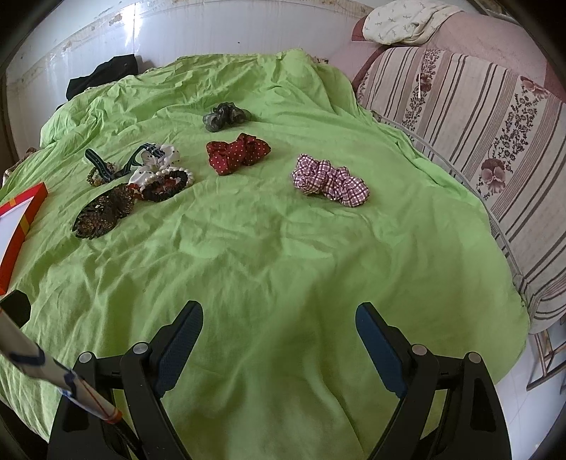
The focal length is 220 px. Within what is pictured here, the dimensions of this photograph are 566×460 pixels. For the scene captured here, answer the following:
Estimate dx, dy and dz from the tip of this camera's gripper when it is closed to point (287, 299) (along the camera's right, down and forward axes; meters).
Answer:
(0.004, 0.004, 0.023)

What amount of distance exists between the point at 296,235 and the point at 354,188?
94 millimetres

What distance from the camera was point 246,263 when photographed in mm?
180

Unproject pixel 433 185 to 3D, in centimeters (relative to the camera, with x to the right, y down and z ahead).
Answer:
(27.9, -10.6, 31.0)

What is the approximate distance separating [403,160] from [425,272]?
0.971 ft

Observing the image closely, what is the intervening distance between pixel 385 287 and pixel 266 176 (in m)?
0.204

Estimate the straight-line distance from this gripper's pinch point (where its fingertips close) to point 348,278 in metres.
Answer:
0.063

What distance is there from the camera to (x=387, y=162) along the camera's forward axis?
1.107 feet

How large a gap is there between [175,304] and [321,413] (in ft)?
0.414

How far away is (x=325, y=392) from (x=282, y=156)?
316 mm

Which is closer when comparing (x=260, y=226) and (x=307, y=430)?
(x=307, y=430)

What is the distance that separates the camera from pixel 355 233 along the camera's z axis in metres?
0.212

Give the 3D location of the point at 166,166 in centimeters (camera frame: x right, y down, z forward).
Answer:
(-17.0, -11.7, 27.8)

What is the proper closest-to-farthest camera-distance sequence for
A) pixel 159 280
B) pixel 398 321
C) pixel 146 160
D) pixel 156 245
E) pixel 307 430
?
pixel 307 430, pixel 398 321, pixel 159 280, pixel 156 245, pixel 146 160

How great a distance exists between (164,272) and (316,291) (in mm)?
126

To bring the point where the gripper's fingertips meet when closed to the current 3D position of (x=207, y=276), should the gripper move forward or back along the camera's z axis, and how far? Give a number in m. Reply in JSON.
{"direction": "forward", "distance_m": 0.037}

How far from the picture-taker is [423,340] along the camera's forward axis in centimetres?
12.8

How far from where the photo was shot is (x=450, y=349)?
0.394ft

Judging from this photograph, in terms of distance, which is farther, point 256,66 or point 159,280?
point 256,66

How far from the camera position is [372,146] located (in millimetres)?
376

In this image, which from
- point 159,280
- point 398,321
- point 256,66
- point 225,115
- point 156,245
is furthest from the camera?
point 256,66

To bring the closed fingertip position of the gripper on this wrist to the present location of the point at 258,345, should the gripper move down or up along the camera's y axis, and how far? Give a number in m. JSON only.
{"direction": "down", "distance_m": 0.030}

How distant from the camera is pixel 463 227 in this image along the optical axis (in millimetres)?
216

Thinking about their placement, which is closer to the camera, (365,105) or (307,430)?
(307,430)

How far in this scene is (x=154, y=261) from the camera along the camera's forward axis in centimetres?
17.4

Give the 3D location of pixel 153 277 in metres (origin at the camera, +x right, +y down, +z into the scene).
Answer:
(-0.108, 0.029, 0.161)

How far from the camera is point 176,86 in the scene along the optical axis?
0.428 m
